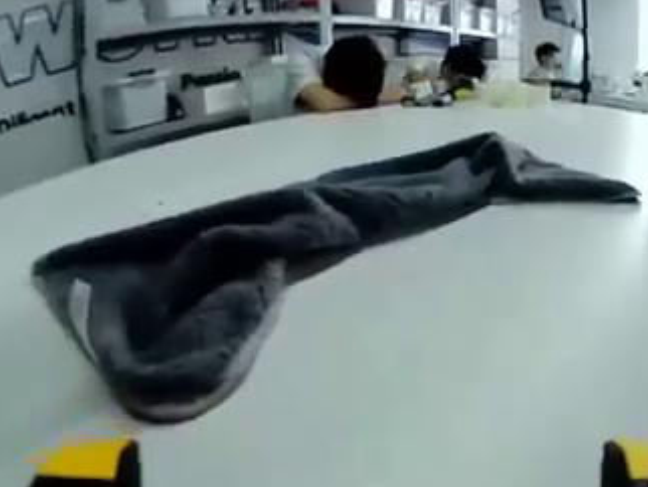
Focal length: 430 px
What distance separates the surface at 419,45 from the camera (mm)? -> 3656 millimeters
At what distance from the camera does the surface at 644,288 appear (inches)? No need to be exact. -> 10 inches
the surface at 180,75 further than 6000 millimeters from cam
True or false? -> False
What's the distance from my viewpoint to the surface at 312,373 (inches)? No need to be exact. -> 9 inches
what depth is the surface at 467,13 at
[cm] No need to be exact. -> 389 centimeters
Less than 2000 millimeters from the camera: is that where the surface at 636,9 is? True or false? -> False
